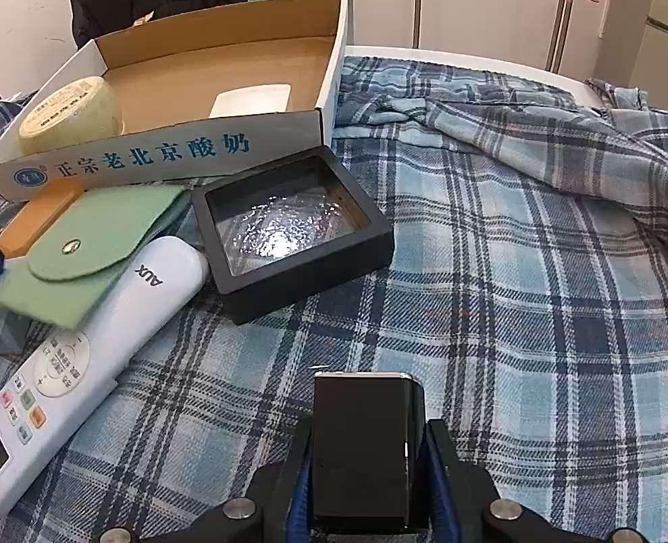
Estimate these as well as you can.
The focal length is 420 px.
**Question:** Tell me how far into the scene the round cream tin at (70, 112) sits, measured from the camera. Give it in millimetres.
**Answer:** 197 mm.

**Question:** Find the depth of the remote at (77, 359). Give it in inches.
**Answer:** 5.1 in.

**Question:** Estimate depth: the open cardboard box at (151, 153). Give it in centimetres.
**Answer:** 19.9 cm.

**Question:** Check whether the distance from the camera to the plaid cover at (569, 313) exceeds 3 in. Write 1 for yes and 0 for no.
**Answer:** 1

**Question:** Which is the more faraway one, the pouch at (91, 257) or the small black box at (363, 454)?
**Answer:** The pouch.

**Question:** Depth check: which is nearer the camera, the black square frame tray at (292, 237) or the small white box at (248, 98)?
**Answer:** The black square frame tray.

